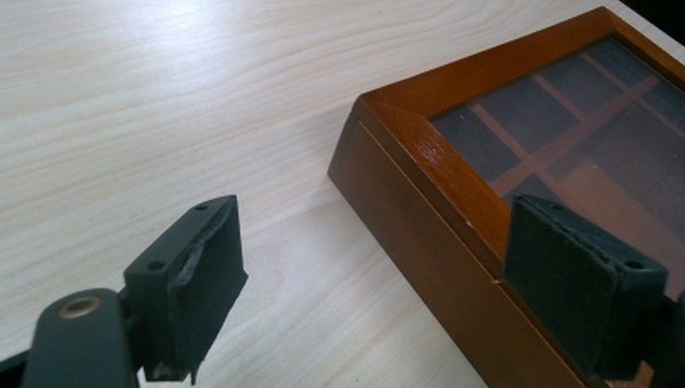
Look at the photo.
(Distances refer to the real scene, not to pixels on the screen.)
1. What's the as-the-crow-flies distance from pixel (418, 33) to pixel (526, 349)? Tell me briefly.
Somewhere around 263 mm.
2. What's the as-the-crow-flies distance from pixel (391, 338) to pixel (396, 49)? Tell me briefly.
Somewhere around 219 mm.
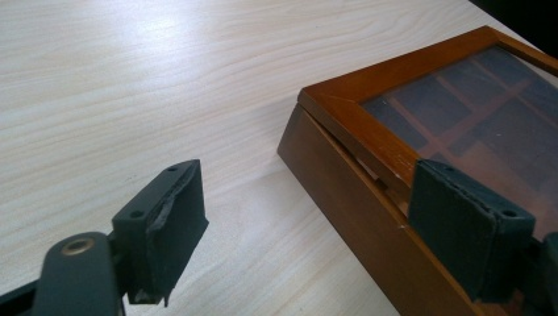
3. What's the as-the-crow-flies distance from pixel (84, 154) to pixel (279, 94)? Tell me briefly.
Somewhere around 149 mm.
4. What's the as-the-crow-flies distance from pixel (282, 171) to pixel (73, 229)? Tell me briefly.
Somewhere around 126 mm.
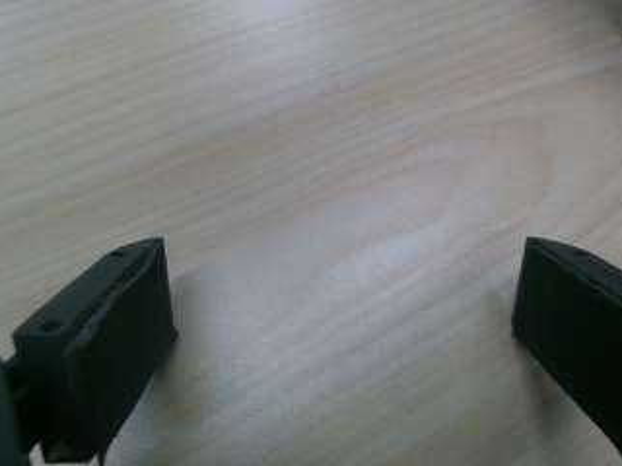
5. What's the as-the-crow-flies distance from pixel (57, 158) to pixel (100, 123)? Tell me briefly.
Somewhere around 16 mm.
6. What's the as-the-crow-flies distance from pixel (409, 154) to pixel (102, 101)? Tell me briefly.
Somewhere around 96 mm.
